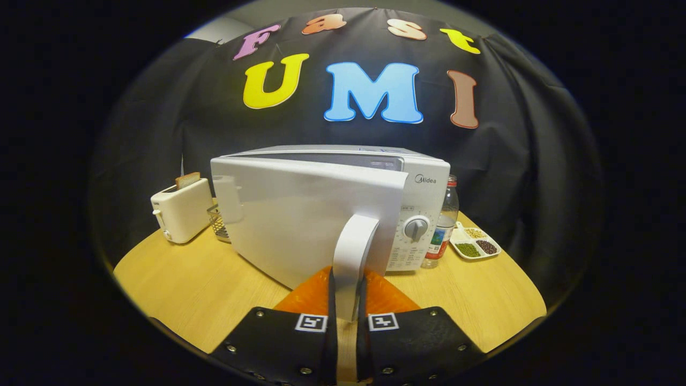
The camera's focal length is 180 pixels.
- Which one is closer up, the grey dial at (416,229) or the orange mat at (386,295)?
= orange mat
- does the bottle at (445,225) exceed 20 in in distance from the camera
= Nope.
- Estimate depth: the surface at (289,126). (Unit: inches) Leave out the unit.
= 22.5
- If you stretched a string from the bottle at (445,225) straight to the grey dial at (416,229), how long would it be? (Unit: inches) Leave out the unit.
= 3.1
